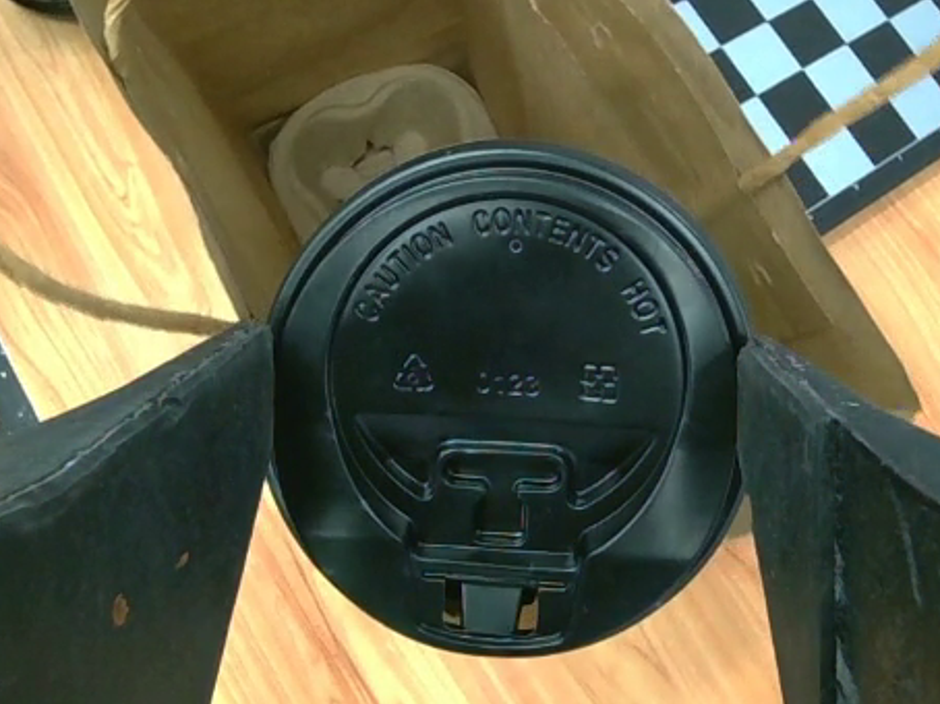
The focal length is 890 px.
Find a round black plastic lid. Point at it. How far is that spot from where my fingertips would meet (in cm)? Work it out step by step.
Where the fingertips would meet: pixel (504, 347), depth ≈ 14.9 cm
Round black plastic lid: pixel (508, 317), depth ≈ 14.3 cm
Forward = object depth − fingertip depth = 14.3 − 14.9 = -0.6 cm
Right of the fingertips ≈ 0.1 cm
Down from the fingertips ≈ -0.5 cm
Distance = √(forward² + right² + down²) = √((-0.6)² + 0.1² + (-0.5)²) = 0.8 cm
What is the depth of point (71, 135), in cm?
45.6
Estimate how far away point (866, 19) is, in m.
0.537
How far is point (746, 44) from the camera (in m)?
0.518
